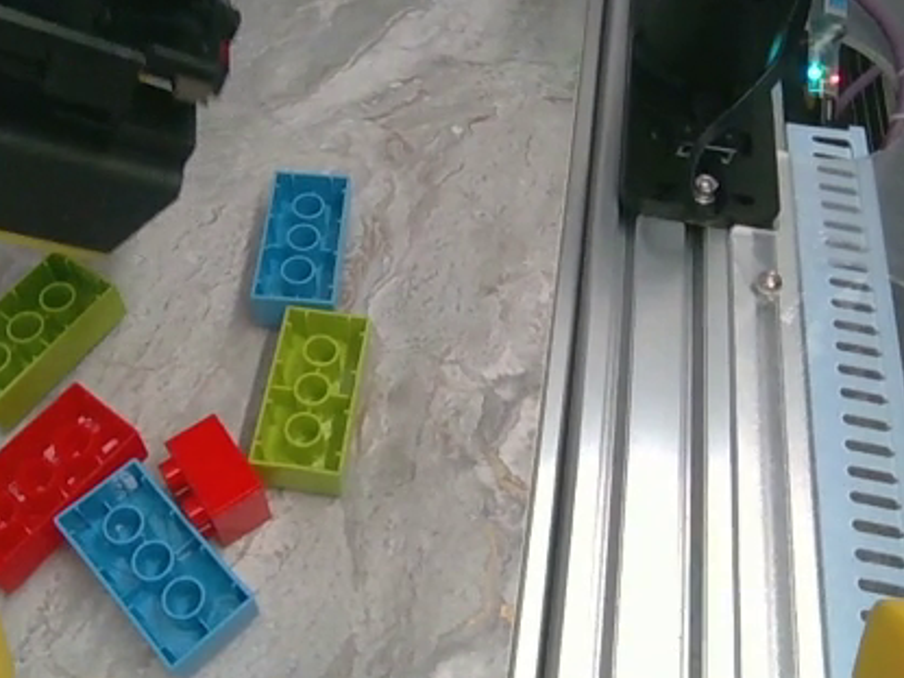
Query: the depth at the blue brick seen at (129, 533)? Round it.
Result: 11 in.
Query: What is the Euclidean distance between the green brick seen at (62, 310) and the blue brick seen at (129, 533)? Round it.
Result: 3 in.
